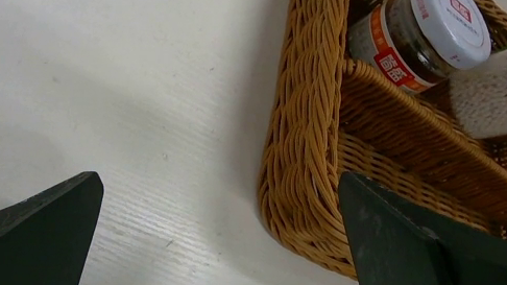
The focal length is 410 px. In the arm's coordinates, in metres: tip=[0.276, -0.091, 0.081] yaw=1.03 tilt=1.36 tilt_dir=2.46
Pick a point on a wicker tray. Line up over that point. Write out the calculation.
Wicker tray: at (413, 153)
Where the gripper would land: (144, 219)
Error right in the image ≈ 0.184 m
Error up in the image ≈ 0.064 m
Image right, in the arm's axes = (cos(yaw), sin(yaw)) = (cos(1.03), sin(1.03)) = (0.515, 0.857)
Image up, in the arm's axes = (-sin(yaw), cos(yaw)) = (-0.857, 0.515)
Move = error right * image right + error up * image up = 0.184 * (0.515, 0.857) + 0.064 * (-0.857, 0.515) = (0.040, 0.191) m
New position = tip + move = (0.276, -0.091) + (0.040, 0.191) = (0.316, 0.100) m
Length of the move = sqrt(0.040^2 + 0.191^2) = 0.195 m
Already lined up (within 0.02 m)? 0.195 >= 0.02, so no
